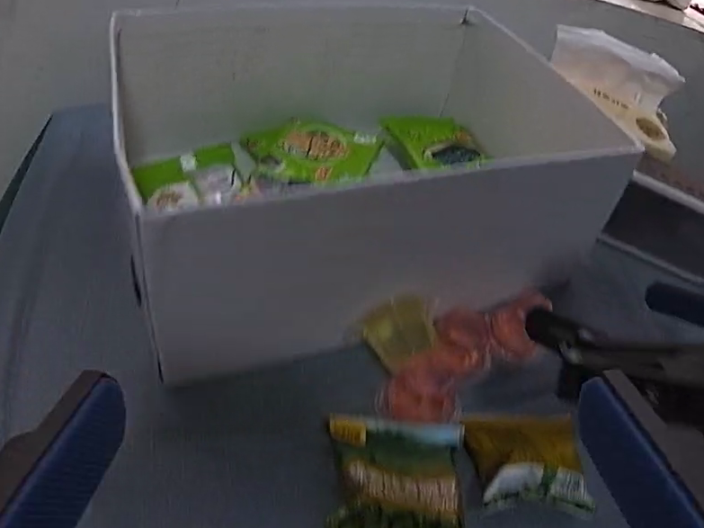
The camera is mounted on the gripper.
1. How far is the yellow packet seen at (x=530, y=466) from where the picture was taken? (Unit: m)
Around 0.233 m
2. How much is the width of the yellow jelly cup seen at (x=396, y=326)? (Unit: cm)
Around 3.8 cm
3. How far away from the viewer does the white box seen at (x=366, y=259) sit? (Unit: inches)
Around 10.2 in
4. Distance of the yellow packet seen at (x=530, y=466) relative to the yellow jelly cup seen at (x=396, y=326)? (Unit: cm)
Around 10.2 cm
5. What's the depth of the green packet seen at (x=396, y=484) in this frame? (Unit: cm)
Around 22.5 cm
